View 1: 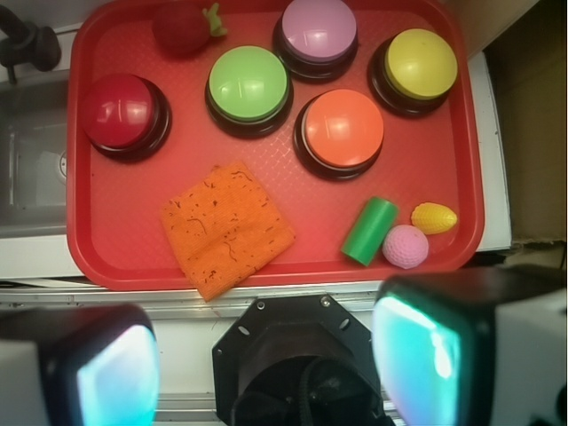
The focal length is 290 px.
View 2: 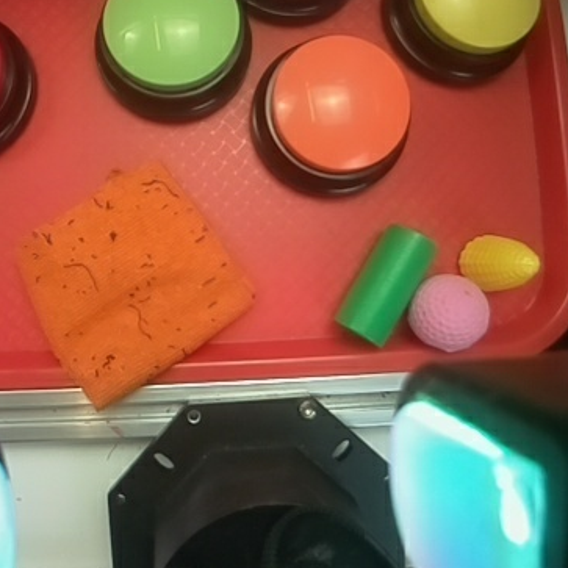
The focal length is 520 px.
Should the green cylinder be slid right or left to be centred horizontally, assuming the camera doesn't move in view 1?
Left.
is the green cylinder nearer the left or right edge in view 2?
Right.
